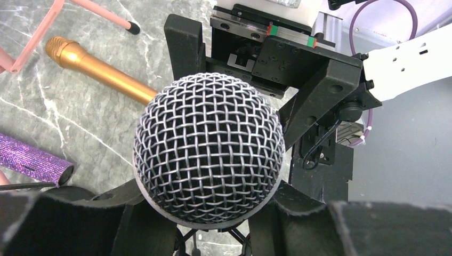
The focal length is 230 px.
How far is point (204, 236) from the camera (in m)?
0.360
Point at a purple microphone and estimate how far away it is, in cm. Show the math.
Location: (29, 161)
Edges: (27, 175), (37, 149)
Apparent size = sqrt((37 - 27)^2 + (175 - 149)^2) = 28 px
True size: about 3.7 cm
Distance from the camera = focal length * true size / apparent size = 230 * 3.7 / 28 = 30.4 cm
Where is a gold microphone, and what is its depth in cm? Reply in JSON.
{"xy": [65, 50], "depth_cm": 36.8}
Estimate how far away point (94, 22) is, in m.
0.446
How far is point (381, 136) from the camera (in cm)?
48.9
